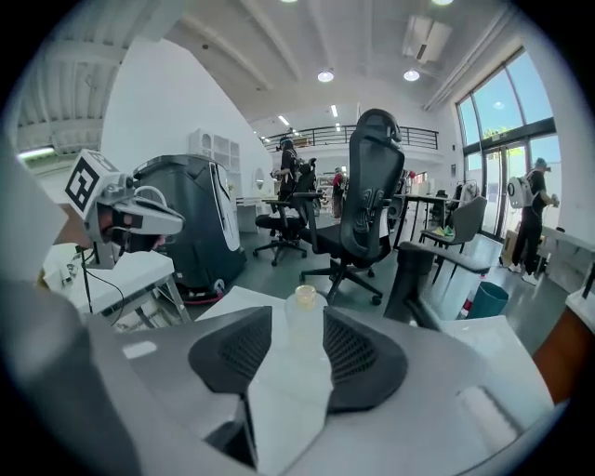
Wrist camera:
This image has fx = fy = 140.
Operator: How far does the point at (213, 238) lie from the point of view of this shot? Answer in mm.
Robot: about 906 millimeters
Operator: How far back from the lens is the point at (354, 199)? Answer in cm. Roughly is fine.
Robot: about 63 centimeters
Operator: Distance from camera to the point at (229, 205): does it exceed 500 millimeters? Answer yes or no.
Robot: yes
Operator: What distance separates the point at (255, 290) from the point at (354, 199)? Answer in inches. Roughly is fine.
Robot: about 38 inches
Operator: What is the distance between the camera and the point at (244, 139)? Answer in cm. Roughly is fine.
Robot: about 254 centimeters
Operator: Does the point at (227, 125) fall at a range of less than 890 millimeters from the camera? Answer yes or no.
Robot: no
